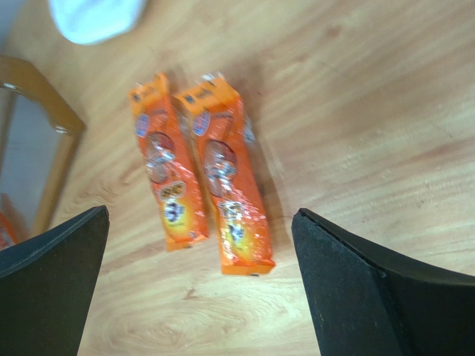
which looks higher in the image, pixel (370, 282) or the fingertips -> the fingertips
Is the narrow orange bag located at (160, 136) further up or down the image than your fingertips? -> up
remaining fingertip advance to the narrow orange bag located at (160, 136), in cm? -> 15.6 centimetres
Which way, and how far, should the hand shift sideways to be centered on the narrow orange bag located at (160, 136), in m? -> 0.039 metres left
